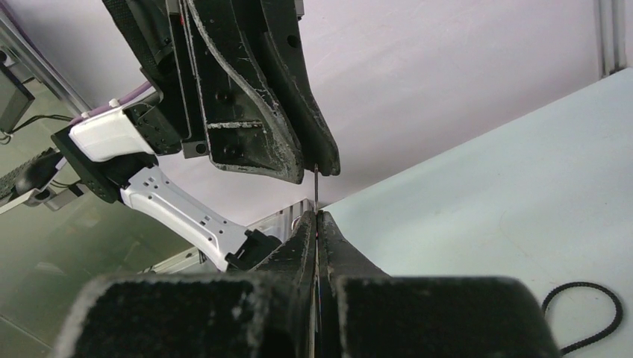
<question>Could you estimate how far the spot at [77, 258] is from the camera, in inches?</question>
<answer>It's about 42.1 in away.</answer>
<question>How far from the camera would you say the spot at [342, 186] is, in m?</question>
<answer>It's roughly 0.804 m from the lens.</answer>
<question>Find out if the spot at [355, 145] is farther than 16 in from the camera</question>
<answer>yep</answer>
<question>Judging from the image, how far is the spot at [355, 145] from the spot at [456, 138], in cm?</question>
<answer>It comes to 23.8 cm.</answer>
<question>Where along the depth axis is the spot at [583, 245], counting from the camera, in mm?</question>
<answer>395 mm from the camera.</answer>
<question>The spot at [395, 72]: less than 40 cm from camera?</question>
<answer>nope</answer>
